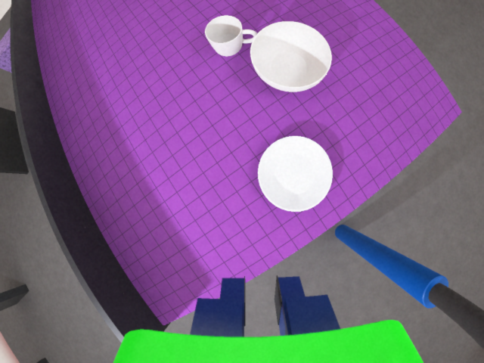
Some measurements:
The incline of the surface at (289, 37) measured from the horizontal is 51°.
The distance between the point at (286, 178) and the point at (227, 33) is 0.371 metres.
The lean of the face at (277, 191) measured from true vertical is 59°.
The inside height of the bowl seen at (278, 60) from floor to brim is 0.064 metres.
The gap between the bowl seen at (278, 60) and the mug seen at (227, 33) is 0.013 metres.
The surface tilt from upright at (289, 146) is 56°.
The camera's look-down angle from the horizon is 83°.
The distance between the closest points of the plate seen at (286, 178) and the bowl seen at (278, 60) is 0.089 metres.
